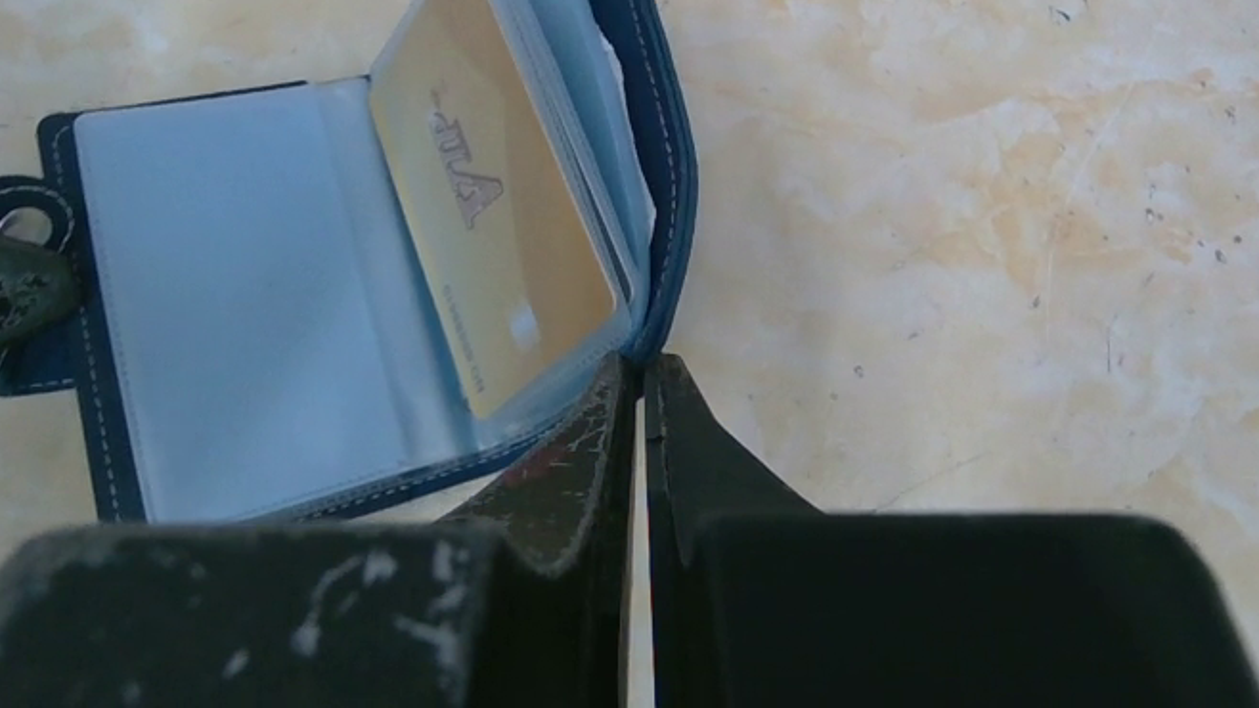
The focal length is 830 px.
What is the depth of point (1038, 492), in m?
0.199
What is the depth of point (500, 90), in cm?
16.0
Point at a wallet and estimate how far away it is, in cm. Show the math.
Pixel: (374, 249)
Edge pixels: (277, 85), (466, 478)
Size in the image = √((466 - 277)² + (478 - 85)²) = 436 px
Actual size ≈ 10.2 cm
Depth = focal length · actual size / size in the image = 830 · 10.2 / 436 = 19.4 cm
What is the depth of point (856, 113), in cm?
21.9
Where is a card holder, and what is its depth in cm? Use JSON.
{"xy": [64, 358], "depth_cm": 16.8}
